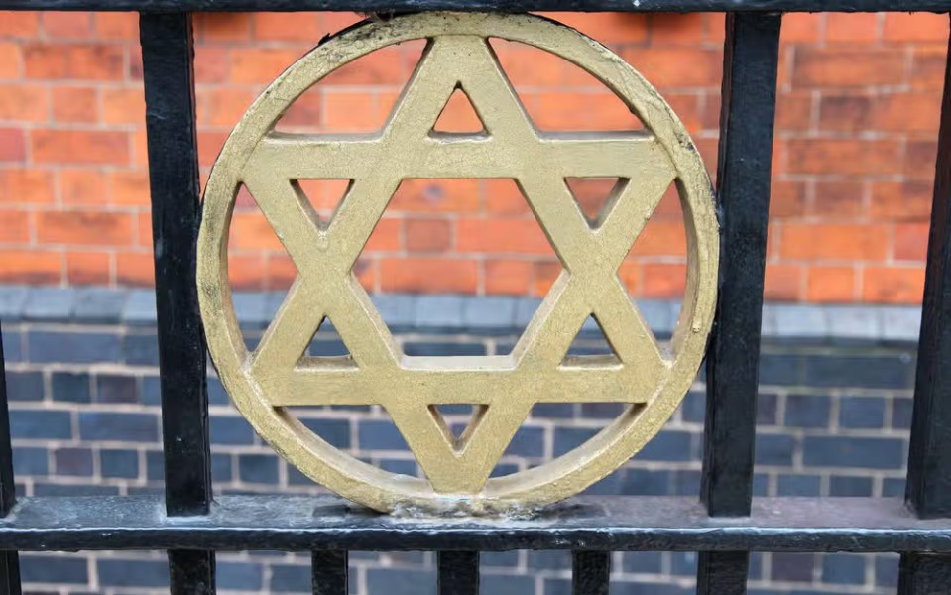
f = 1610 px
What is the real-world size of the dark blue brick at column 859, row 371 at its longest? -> 0.21m.
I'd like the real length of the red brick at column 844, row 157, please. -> 0.21m.
